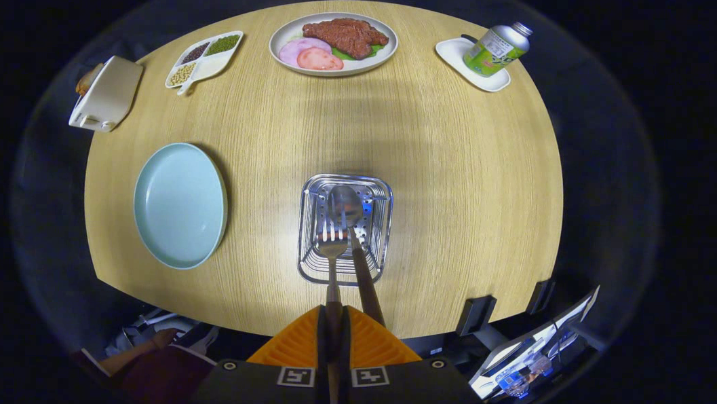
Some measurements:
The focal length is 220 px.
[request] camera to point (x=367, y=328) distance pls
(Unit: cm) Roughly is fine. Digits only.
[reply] 10
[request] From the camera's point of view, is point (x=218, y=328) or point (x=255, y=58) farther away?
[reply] point (x=218, y=328)
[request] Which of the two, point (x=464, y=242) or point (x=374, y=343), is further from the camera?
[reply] point (x=464, y=242)
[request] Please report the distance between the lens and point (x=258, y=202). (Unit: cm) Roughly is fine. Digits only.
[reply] 27
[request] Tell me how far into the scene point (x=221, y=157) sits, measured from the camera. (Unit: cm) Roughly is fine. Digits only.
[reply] 26
